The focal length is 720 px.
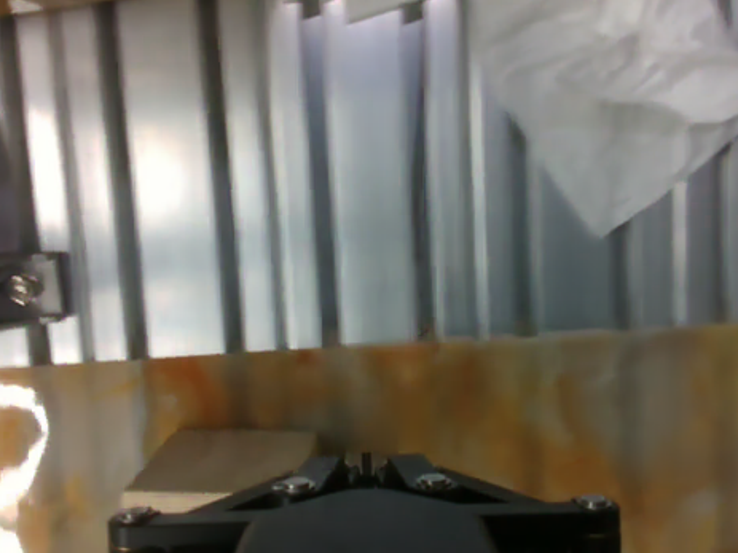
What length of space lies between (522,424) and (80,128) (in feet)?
0.706

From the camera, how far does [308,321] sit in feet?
0.970

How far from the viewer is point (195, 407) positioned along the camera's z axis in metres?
0.301

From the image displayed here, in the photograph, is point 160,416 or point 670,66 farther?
point 160,416

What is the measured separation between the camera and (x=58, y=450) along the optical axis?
0.999 feet

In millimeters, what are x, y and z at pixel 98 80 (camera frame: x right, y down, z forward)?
(-107, -78, 286)

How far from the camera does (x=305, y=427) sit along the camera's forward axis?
301mm

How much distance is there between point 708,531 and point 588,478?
0.055 meters

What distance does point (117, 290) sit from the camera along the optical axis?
29.6 centimetres

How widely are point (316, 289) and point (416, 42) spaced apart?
10.6cm

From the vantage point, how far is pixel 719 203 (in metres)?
0.285

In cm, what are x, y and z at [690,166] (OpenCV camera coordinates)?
(12.7, -4.3, 28.3)

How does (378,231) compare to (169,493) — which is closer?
(169,493)

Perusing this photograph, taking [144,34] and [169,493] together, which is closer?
[169,493]

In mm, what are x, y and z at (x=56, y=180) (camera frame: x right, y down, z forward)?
(-125, -38, 291)

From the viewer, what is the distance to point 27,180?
0.292m

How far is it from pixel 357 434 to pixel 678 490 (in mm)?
135

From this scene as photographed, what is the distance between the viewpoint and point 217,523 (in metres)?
0.112

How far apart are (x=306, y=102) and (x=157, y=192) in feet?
0.230

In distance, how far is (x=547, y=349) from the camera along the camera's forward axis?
0.294 metres

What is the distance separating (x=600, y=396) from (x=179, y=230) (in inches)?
7.26
